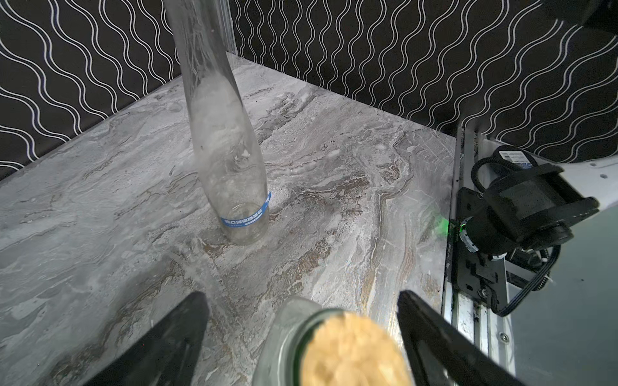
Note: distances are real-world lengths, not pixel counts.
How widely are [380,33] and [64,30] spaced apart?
0.631 metres

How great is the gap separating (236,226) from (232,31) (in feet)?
2.236

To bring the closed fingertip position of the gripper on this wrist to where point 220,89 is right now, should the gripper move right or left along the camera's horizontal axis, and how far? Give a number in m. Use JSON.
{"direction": "left", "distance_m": 0.066}

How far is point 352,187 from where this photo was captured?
0.418m

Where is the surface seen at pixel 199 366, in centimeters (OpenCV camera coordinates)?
(-12.3, 20.3, 25.3)

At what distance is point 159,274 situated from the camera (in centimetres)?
30.5

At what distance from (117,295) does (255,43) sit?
695 millimetres

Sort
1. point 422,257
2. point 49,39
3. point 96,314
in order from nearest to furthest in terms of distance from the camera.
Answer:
point 96,314
point 422,257
point 49,39

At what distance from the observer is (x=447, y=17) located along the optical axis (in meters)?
0.426

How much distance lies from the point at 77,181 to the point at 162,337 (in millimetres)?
472

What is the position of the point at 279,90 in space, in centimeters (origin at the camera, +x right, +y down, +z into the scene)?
(-6.8, -23.4, 58.7)

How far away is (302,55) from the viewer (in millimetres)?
639

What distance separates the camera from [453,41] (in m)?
0.447

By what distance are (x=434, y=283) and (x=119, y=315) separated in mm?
435

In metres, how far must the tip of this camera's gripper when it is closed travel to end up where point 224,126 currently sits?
0.150

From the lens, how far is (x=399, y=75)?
54.1cm

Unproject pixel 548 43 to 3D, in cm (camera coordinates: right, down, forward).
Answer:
(43.5, -23.0, 38.4)

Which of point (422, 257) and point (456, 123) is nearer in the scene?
point (422, 257)

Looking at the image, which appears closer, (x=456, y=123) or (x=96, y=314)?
(x=96, y=314)

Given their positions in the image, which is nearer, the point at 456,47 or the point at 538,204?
the point at 538,204

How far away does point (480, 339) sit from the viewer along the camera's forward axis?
28.9cm

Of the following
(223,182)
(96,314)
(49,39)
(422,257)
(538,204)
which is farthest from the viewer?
(49,39)

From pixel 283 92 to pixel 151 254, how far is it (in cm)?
45.4

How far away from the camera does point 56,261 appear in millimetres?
304

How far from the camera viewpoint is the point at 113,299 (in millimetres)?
284

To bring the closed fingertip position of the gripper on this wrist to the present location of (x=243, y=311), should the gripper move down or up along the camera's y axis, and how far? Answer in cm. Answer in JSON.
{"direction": "down", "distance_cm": 11.1}

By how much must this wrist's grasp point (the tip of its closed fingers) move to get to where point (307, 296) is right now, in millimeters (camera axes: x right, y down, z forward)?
(4, 100, 211)
